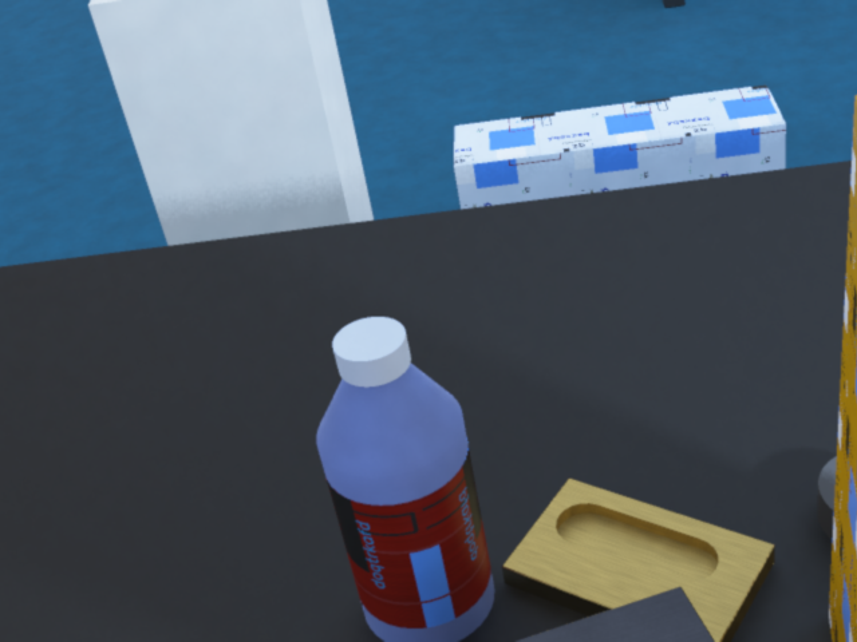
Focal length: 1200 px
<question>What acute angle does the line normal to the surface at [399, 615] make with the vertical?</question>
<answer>90°</answer>
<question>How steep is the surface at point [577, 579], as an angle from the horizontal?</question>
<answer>0°</answer>
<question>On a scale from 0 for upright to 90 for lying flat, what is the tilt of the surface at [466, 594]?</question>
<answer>0°</answer>
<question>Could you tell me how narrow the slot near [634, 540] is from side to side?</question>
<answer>2.8 centimetres</answer>
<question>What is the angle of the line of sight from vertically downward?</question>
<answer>55°</answer>
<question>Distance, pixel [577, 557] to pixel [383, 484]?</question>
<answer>12.3 centimetres</answer>
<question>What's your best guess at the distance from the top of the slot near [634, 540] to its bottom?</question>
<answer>0.7 centimetres</answer>
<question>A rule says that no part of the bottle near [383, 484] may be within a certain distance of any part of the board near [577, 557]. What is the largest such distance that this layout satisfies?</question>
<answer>0.5 centimetres</answer>
